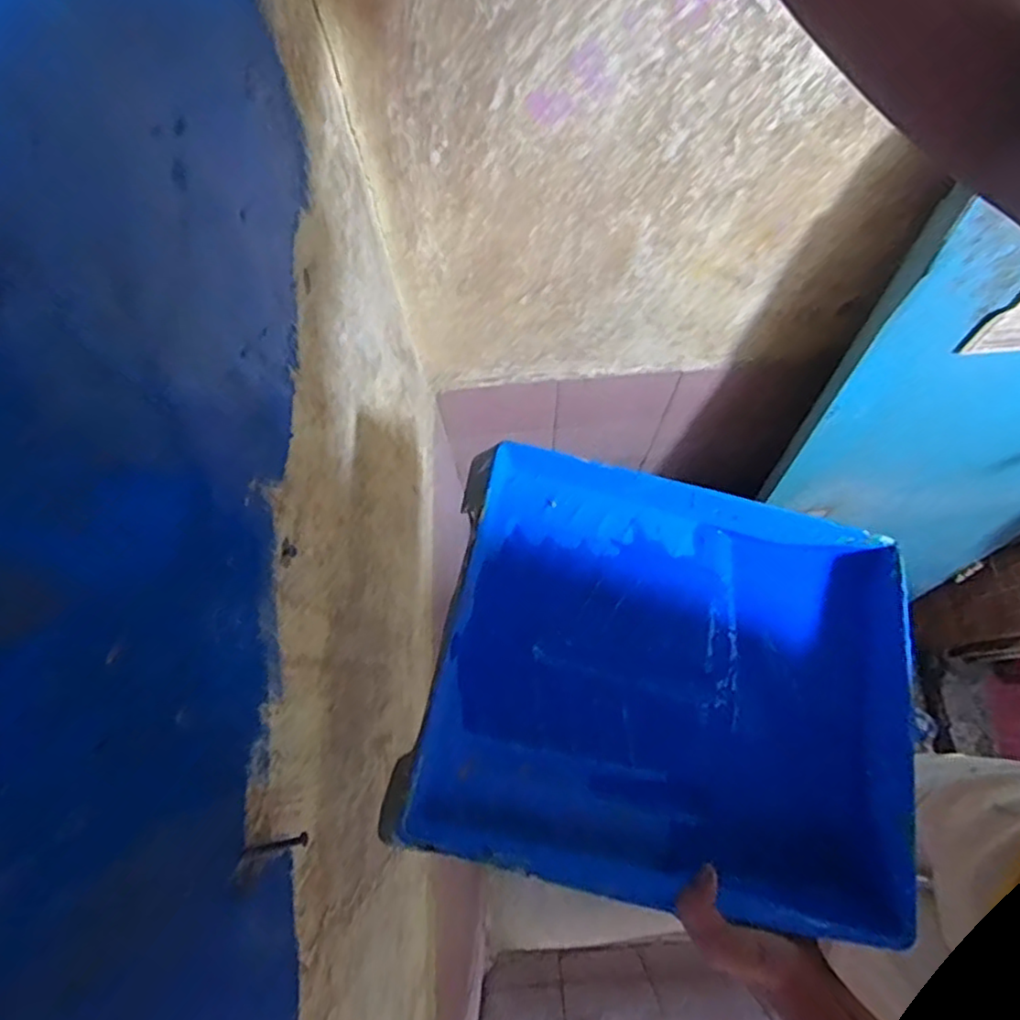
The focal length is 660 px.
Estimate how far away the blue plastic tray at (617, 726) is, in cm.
48.5
